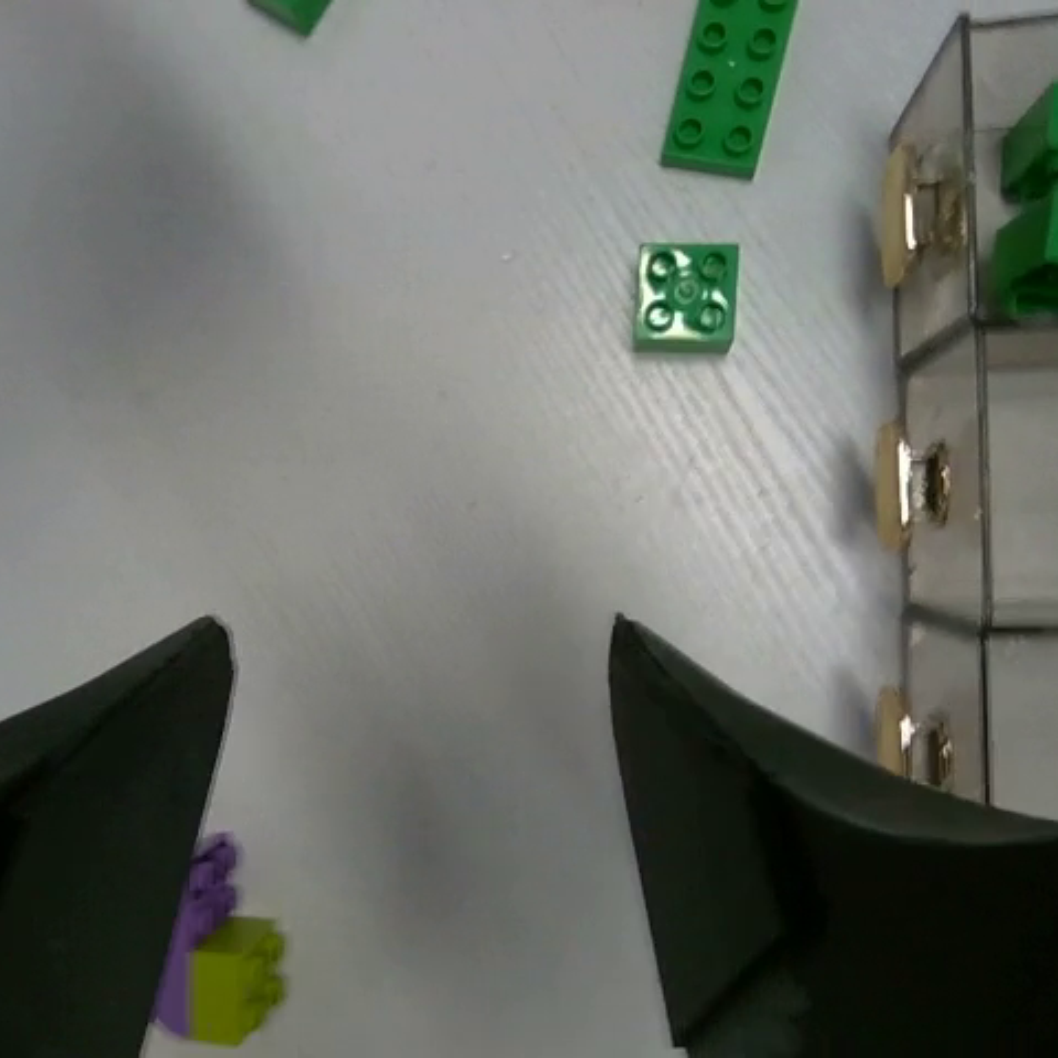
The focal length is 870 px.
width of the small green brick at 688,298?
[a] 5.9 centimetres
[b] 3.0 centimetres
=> [b]
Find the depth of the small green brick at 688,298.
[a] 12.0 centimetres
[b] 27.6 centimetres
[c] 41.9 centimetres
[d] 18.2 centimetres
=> [b]
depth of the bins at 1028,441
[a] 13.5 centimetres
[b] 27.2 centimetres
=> [b]
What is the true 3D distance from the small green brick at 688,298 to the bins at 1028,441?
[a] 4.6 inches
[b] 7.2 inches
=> [a]
